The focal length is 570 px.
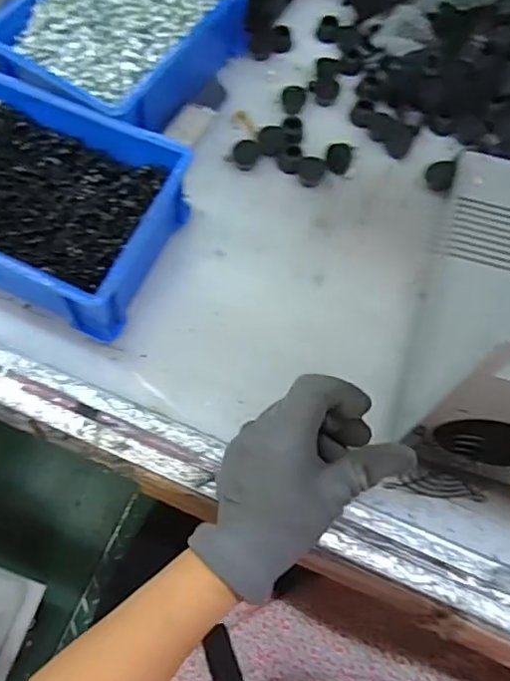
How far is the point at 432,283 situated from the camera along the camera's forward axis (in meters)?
0.457

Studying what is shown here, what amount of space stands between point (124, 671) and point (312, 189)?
1.272 ft

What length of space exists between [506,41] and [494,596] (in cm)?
43.4

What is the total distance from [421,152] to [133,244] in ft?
0.868

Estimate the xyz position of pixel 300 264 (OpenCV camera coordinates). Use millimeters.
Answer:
(35, -58, 464)

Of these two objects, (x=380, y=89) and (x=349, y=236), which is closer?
(x=349, y=236)

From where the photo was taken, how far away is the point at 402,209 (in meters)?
0.486

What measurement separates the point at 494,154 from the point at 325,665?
460 mm

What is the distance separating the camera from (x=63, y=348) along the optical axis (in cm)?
41.7

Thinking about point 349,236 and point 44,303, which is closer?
point 44,303

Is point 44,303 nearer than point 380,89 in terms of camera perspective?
Yes

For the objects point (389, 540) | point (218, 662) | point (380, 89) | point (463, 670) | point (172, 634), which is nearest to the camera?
point (172, 634)

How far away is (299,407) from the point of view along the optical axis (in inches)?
12.82

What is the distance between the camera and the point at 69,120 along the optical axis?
44.2 cm

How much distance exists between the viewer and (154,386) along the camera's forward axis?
0.411m

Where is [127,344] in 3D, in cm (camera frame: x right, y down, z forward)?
(-9.6, 0.4, 42.4)

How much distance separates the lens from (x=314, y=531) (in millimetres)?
322

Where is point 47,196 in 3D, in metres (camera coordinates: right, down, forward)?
(-0.158, -0.107, 0.433)

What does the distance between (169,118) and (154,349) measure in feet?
0.691

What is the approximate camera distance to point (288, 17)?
57.0cm

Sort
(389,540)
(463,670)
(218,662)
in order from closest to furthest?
1. (389,540)
2. (218,662)
3. (463,670)

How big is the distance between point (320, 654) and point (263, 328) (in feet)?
0.965

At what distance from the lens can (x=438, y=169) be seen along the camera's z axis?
49.5cm
